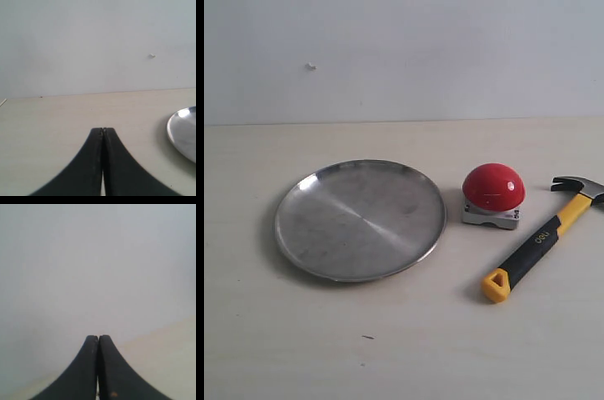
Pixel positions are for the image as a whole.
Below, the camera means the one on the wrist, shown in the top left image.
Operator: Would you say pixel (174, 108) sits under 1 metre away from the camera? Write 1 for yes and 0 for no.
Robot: 1
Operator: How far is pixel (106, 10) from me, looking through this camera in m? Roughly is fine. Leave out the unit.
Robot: 0.57
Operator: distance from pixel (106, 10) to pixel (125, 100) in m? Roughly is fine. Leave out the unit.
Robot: 0.28
